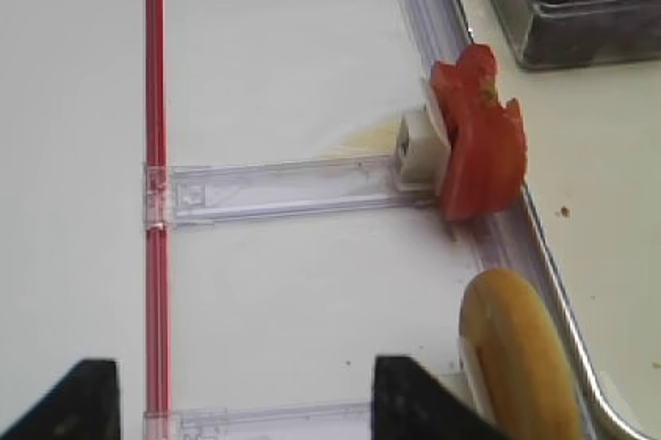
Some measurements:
In this image, the farther of the tomato slice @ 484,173 and the bun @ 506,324 from the gripper's fingertips is the tomato slice.
the depth move for the bun to reach the tray @ 635,152, relative to the camera, is farther
In the photo, the tomato slice appears, relative to the tray @ 635,152, more to the left.
